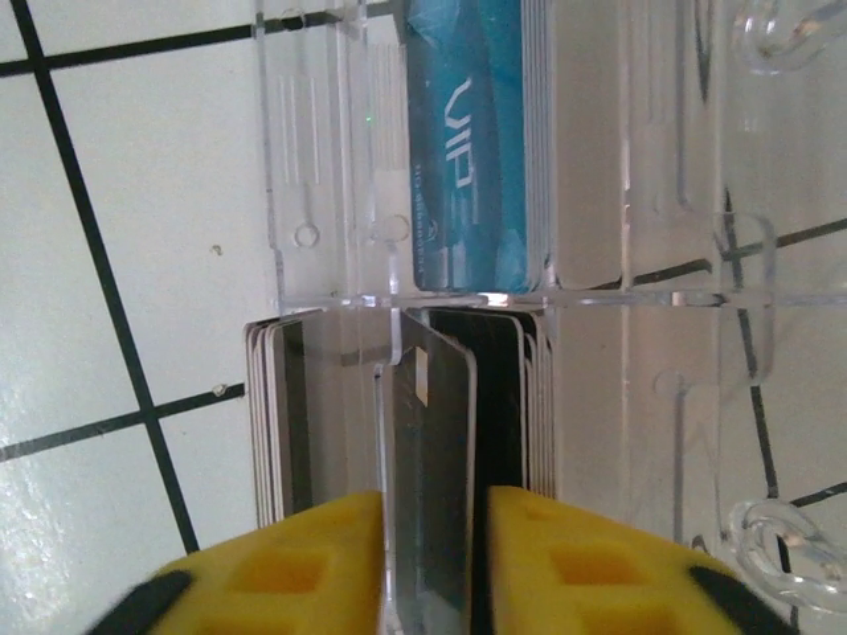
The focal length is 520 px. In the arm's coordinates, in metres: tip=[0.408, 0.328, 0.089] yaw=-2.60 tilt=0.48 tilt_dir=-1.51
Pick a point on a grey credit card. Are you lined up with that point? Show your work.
Grey credit card: pixel (437, 423)
Where the gripper would land: (434, 516)
Gap right in the picture ≈ 0.000 m
Gap up in the picture ≈ 0.017 m
Picture right, in the arm's axes = (cos(yaw), sin(yaw)) = (cos(-2.60), sin(-2.60)) = (-0.857, -0.516)
Picture up, in the arm's axes = (-sin(yaw), cos(yaw)) = (0.516, -0.857)
Move = gap right · picture right + gap up · picture up = 0.000 · (-0.857, -0.516) + 0.017 · (0.516, -0.857) = (0.009, -0.015) m
Goal = tip + move = (0.408, 0.328) + (0.009, -0.015) = (0.417, 0.313) m
Length of the move = √(0.009² + (-0.015)²) = 0.017 m
Lined up (within 0.02 m)? 0.017 < 0.02, so yes
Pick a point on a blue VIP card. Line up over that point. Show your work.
Blue VIP card: pixel (463, 146)
Where the gripper would land: (434, 516)
Gap right in the picture ≈ 0.009 m
Gap up in the picture ≈ 0.068 m
Picture right, in the arm's axes = (cos(yaw), sin(yaw)) = (cos(-2.60), sin(-2.60)) = (-0.857, -0.516)
Picture up, in the arm's axes = (-sin(yaw), cos(yaw)) = (0.516, -0.857)
Move = gap right · picture right + gap up · picture up = 0.009 · (-0.857, -0.516) + 0.068 · (0.516, -0.857) = (0.027, -0.063) m
Goal = tip + move = (0.408, 0.328) + (0.027, -0.063) = (0.435, 0.265) m
Length of the move = √(0.027² + (-0.063)²) = 0.069 m
Lined up to begin with (within 0.02 m)? 0.069 ≥ 0.02, so no
